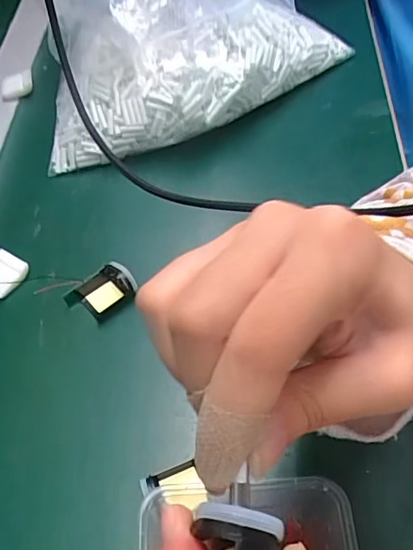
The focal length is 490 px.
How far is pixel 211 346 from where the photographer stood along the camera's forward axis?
121mm

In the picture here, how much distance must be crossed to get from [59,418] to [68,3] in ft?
1.288

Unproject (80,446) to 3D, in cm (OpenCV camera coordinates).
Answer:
(-8.8, 12.1, 33.0)

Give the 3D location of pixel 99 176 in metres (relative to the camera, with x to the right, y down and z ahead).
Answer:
(-0.105, -0.092, 0.492)

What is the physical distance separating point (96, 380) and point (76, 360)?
0.080ft

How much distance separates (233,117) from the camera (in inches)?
20.02

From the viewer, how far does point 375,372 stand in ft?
0.447

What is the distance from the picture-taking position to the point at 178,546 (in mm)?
112

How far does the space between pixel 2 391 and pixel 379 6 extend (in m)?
0.680

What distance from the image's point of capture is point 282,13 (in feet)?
1.791

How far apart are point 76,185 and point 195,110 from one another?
0.134 m

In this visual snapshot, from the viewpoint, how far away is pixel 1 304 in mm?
405

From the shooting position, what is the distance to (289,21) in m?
0.545

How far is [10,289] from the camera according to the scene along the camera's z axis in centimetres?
41.0

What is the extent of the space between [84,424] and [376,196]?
9.75 inches

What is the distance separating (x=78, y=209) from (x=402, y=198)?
0.976ft

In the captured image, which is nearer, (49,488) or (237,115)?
(49,488)

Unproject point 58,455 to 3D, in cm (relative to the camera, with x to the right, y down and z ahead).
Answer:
(-10.3, 12.6, 32.8)

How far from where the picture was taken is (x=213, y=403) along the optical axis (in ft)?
0.379
